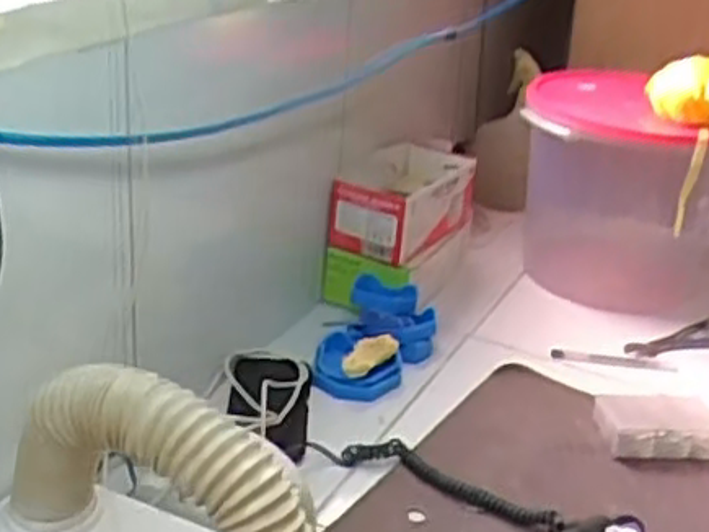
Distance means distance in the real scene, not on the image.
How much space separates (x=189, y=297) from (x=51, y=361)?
16.5 centimetres

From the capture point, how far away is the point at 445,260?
1314 millimetres

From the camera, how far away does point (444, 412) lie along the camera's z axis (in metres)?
1.055

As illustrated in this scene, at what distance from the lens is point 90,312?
3.401 ft

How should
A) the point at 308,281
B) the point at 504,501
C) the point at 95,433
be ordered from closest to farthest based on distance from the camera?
the point at 95,433 < the point at 504,501 < the point at 308,281

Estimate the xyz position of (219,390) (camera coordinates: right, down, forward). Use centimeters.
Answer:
(-14.6, 13.4, 106.5)

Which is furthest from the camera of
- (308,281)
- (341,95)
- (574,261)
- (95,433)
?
(574,261)

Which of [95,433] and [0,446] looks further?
[0,446]

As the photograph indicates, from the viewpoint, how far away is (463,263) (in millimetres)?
1390

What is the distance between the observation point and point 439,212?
1.254 m

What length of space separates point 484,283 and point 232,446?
799 millimetres

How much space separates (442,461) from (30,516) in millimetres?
410

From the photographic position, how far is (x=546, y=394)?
43.14 inches

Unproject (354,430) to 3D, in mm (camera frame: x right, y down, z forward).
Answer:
(0, 169, 1022)

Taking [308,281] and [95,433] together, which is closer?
[95,433]

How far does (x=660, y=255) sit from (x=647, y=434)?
0.380 metres

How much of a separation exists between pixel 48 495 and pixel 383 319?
1.714ft

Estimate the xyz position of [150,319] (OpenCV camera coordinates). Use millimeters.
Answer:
(-222, 58, 1074)

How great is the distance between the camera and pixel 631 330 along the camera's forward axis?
1.238 m

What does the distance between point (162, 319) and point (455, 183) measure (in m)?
0.408

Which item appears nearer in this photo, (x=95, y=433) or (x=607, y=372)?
(x=95, y=433)

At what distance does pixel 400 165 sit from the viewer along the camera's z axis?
136.6 centimetres

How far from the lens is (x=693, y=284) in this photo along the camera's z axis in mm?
1362
